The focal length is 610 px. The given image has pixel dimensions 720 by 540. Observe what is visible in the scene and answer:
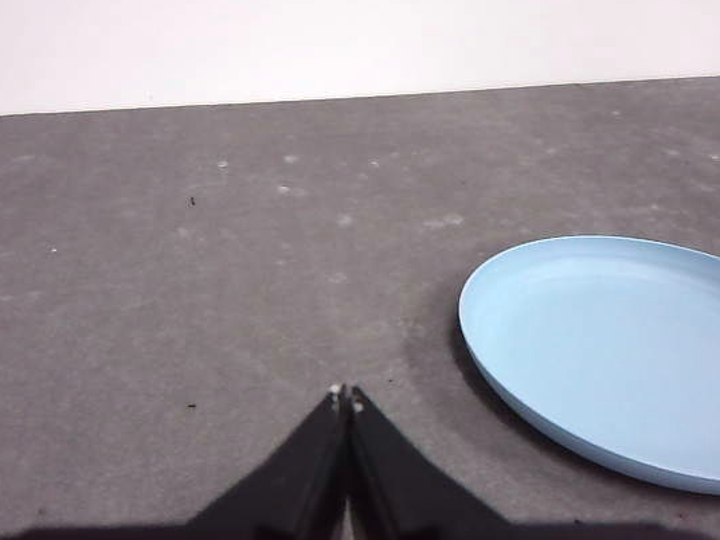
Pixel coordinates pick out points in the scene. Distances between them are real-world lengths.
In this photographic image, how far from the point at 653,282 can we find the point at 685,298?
0.068 feet

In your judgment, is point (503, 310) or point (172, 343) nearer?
point (172, 343)

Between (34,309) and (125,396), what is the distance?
0.350 feet

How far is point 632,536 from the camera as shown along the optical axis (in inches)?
2.20

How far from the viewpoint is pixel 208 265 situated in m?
0.414

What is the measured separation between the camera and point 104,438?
0.278 metres

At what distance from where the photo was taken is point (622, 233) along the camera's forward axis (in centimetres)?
46.9

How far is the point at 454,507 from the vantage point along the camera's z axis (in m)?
0.082

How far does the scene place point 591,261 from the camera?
0.399 meters

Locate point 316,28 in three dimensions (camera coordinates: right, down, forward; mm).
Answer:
(-51, -283, 724)

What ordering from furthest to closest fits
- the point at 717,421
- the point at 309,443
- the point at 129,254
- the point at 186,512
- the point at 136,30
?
the point at 136,30, the point at 129,254, the point at 717,421, the point at 186,512, the point at 309,443

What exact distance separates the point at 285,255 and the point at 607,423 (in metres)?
0.234

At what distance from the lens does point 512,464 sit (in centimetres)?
27.2

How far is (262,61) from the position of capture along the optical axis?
28.63 inches

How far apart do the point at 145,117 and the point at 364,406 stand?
65.0 centimetres

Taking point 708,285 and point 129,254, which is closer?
point 708,285

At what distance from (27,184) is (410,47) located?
1.533ft

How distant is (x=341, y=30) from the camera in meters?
0.732

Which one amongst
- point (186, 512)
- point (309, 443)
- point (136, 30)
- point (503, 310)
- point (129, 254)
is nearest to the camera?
point (309, 443)

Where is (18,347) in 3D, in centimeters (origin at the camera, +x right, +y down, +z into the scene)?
(-18.8, 4.3, 33.3)

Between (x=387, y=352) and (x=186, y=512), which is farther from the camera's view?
(x=387, y=352)

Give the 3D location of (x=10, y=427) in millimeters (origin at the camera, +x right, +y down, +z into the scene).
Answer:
(-164, 74, 282)

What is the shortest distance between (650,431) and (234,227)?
31.0cm
